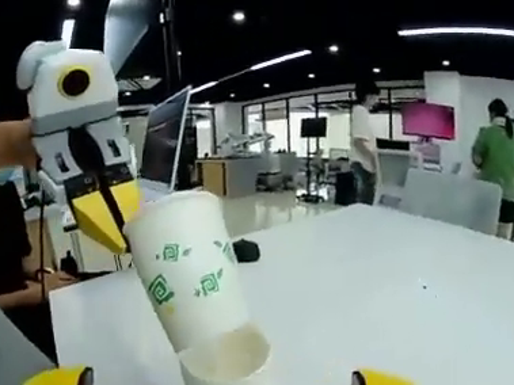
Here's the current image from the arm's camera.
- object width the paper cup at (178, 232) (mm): 56
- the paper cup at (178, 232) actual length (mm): 84
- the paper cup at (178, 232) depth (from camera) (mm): 159
